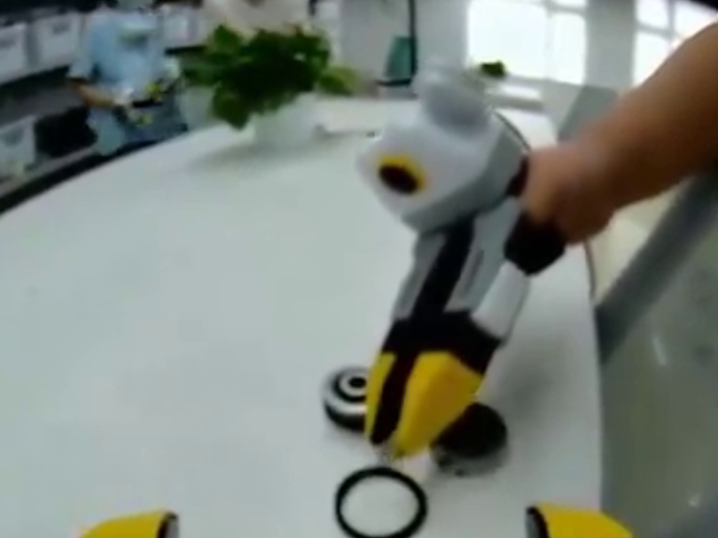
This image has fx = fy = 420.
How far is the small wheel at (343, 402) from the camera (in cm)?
25.6
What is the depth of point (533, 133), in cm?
106.0
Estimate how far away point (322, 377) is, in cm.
27.7
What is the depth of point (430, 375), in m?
0.183
